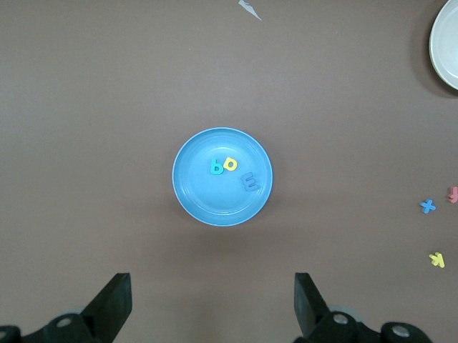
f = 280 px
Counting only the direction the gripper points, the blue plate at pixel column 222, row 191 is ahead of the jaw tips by 15.9 in.
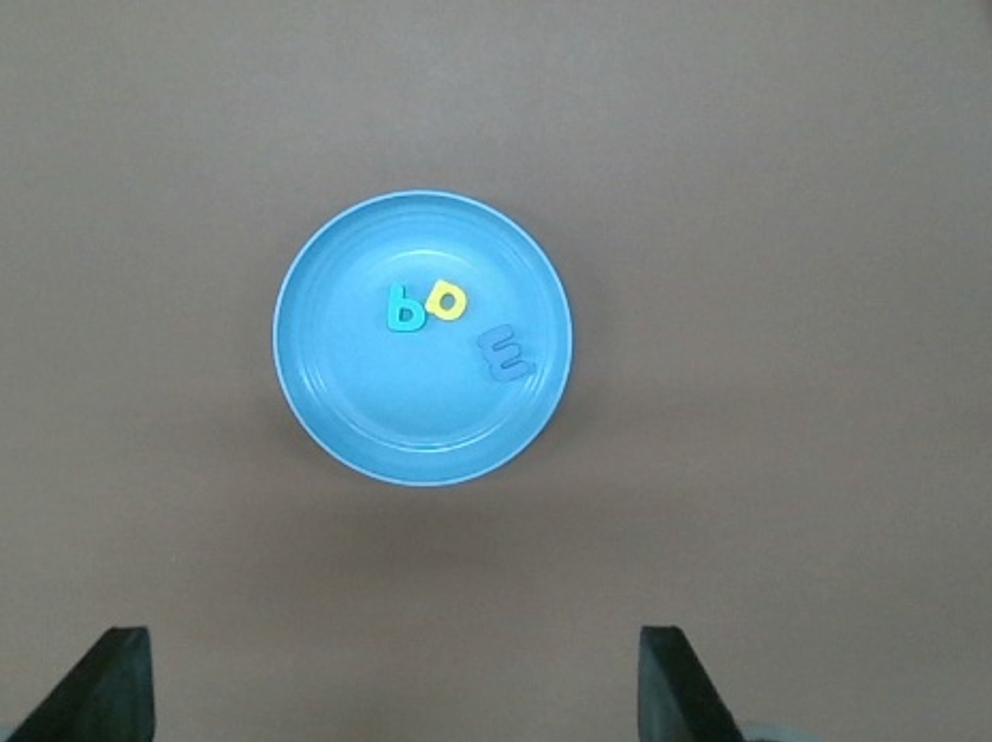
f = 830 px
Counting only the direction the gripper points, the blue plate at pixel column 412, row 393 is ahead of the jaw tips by 15.9 in.
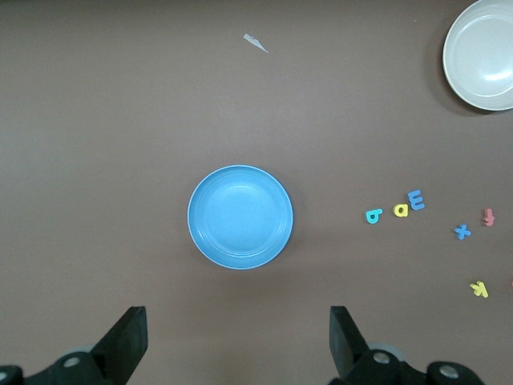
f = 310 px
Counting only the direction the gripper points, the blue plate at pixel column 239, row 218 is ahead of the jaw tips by 17.1 in.
